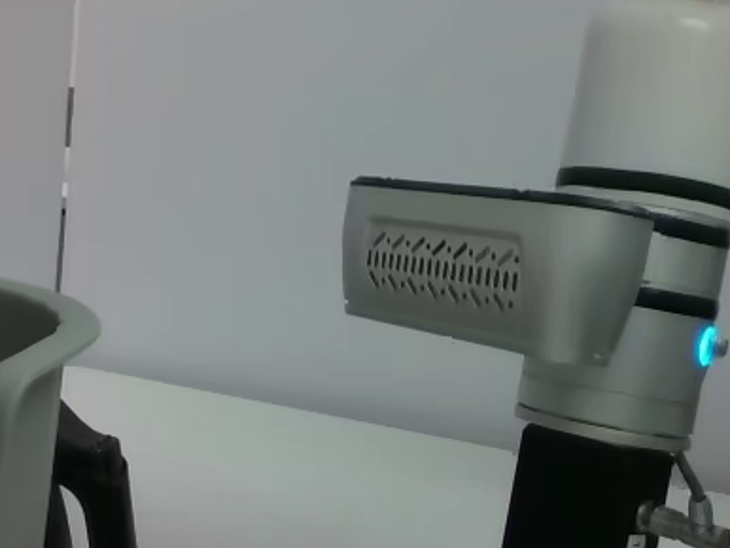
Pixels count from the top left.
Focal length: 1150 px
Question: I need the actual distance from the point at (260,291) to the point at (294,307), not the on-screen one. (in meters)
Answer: 0.027 m

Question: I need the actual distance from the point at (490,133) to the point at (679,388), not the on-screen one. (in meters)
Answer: 0.456 m

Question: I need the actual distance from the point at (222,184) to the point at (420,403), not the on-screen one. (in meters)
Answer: 0.215 m

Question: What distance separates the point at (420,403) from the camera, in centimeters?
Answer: 83.9 cm

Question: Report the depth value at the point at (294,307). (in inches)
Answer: 33.0 in

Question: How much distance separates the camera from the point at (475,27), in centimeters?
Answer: 77.8 cm

